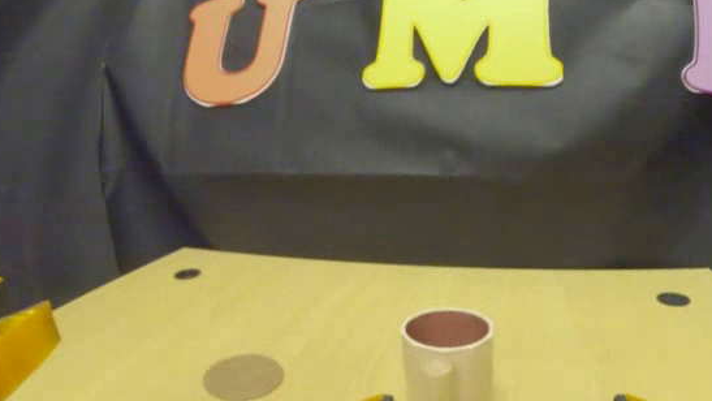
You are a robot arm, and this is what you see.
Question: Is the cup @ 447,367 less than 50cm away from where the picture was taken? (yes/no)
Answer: Yes

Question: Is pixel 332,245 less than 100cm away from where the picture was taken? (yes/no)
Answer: Yes

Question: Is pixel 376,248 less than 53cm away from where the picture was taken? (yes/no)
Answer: No

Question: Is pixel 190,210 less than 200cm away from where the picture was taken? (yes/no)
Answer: Yes

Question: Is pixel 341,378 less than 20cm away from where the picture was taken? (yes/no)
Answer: No

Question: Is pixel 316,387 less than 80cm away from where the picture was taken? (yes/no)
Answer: Yes

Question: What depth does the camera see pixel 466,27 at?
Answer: 67cm

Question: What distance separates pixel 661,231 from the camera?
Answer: 57cm

